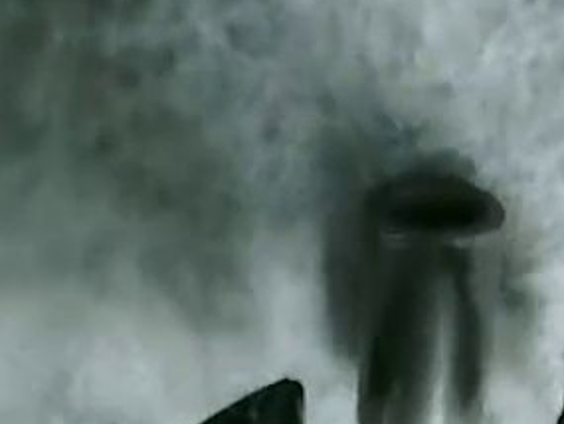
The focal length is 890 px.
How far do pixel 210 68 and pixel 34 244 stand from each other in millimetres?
37

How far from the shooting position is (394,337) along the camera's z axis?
0.352 ft

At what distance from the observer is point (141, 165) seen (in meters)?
0.121

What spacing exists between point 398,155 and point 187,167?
28 millimetres

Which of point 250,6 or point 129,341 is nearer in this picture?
point 250,6

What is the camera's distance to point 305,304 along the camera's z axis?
0.418ft

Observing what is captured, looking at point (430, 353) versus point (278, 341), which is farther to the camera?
point (278, 341)

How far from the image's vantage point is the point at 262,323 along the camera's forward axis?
129 millimetres

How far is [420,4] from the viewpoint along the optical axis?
0.354 ft

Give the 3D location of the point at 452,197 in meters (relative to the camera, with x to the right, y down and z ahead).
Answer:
(0.022, -0.002, 0.115)

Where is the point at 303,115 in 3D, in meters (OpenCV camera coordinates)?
(0.003, -0.012, 0.116)

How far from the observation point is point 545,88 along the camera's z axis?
11.0 centimetres

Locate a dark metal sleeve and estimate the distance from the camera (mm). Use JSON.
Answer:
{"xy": [424, 312], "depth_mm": 104}

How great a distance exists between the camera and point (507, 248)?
120mm

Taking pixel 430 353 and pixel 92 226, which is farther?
pixel 92 226

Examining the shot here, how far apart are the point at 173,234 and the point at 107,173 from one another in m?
0.012

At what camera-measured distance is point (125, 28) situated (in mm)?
114

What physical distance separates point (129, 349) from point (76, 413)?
0.015 m
